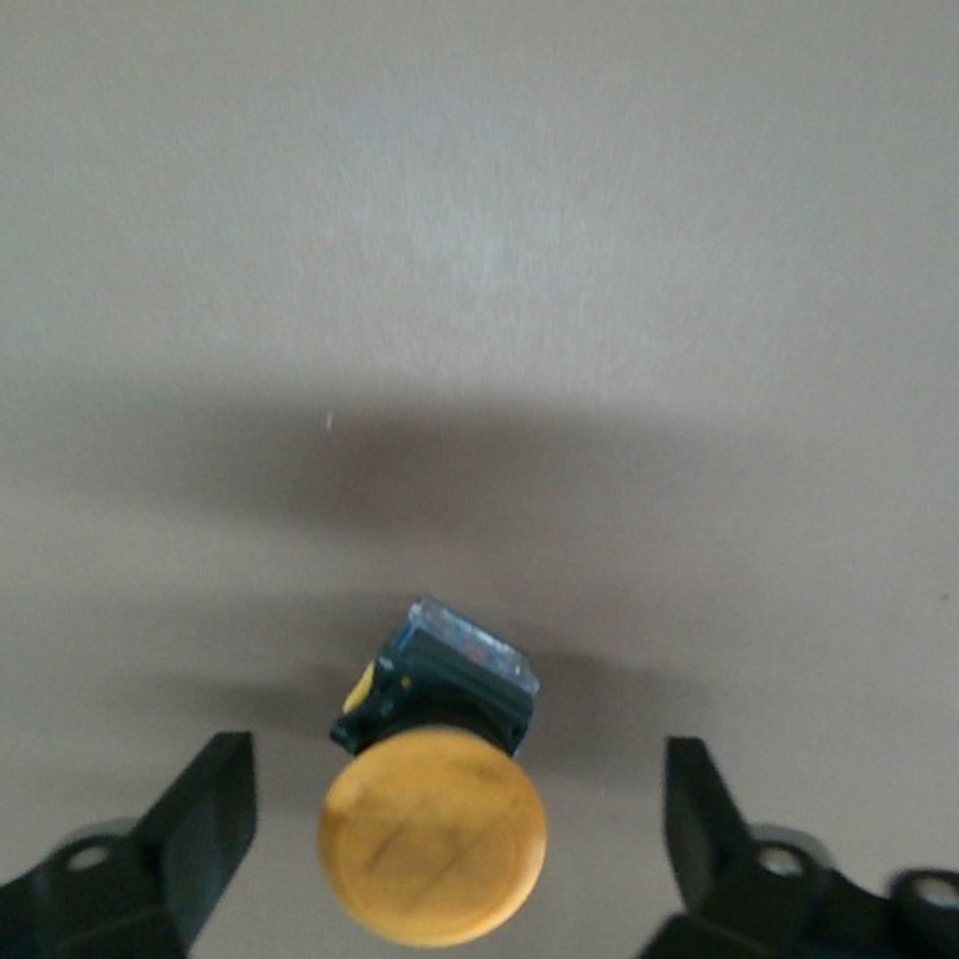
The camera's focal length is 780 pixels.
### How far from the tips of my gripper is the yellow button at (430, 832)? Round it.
4cm

